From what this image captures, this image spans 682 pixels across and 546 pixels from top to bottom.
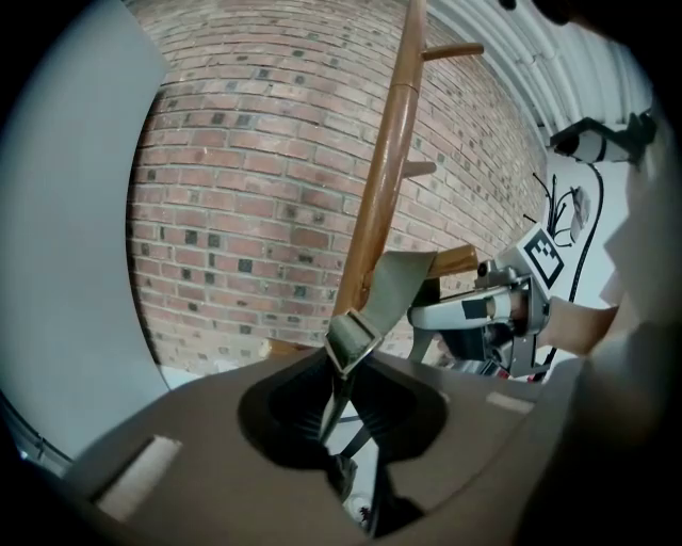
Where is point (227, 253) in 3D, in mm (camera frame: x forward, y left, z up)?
(412, 327, 56)

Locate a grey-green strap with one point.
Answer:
(400, 280)

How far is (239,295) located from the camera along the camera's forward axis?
46.1 centimetres

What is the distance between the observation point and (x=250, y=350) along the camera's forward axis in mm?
534

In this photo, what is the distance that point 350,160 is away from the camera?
41.1cm

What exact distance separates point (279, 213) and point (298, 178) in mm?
111

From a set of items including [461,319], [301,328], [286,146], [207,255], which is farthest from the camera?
[301,328]

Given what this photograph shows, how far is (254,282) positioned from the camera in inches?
18.10

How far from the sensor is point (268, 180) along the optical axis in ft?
1.25

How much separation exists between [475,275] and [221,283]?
1.15m

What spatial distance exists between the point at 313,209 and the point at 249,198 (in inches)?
7.10

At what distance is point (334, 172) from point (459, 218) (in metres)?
0.56

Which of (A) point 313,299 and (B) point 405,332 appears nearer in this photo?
(A) point 313,299

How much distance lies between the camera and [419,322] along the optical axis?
0.489 feet

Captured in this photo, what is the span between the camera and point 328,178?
0.42m

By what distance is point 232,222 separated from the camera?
1.278 ft

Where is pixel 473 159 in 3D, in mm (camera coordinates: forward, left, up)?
(501, -597, 504)

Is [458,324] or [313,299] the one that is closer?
[458,324]
